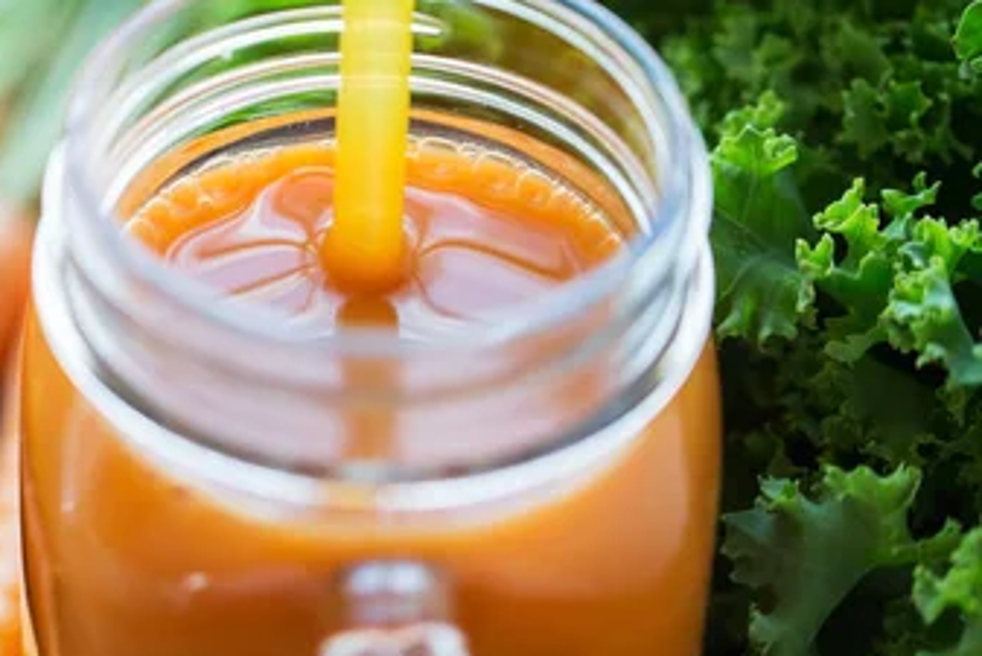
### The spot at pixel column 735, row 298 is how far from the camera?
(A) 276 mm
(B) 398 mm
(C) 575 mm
B

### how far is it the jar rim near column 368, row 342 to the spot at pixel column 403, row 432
12 mm

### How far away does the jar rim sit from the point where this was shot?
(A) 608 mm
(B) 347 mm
B

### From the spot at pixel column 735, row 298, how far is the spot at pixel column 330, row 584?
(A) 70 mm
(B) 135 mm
A

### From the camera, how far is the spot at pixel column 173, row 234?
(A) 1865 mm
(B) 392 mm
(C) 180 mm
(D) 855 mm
B

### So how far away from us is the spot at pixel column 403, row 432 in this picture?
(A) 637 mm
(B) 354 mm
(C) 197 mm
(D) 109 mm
B

